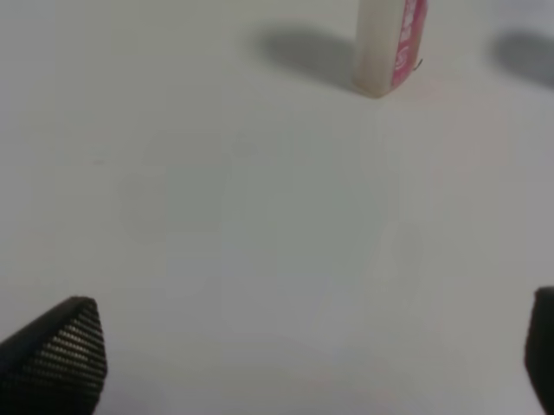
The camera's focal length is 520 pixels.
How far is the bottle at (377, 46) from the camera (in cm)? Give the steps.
Real span ≈ 5.7 cm
Opposite edges: (354, 44), (418, 51)
Span in pixels = √((418 − 354)² + (51 − 44)²) = 64 px
Distance from the camera = focal length × real span / span in pixels = 520 × 5.7 / 64 = 46.3 cm
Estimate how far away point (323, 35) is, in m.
0.54
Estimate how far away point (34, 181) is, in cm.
43.0
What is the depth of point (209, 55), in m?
0.53
